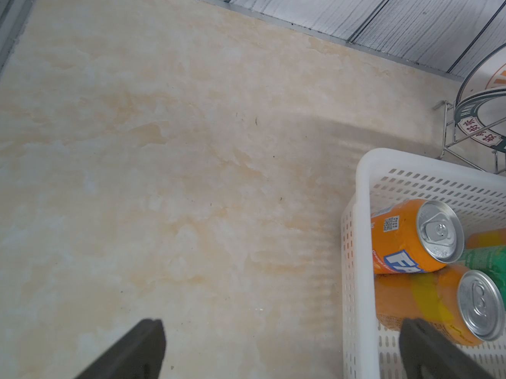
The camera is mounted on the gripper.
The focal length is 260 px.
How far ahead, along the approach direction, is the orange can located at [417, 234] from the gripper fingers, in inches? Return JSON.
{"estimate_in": 4.5}
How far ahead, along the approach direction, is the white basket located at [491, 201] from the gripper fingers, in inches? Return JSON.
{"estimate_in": 8.5}
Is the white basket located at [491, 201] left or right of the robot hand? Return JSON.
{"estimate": "right"}
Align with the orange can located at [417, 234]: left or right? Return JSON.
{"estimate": "right"}
